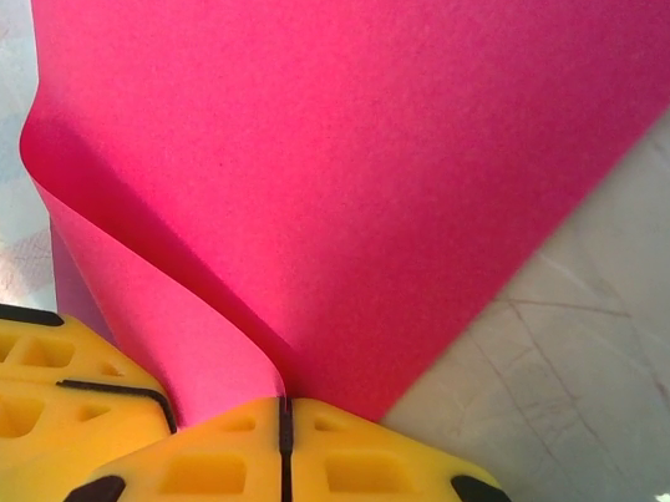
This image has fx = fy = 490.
Input: Is the sheet seen at x=384, y=126 further left than the gripper is?
1. No
2. Yes
Output: 1
Input: Gripper-frame vertical error to the sheet seen at x=384, y=126?
1. up 2.3 in
2. down 2.3 in
Output: 1
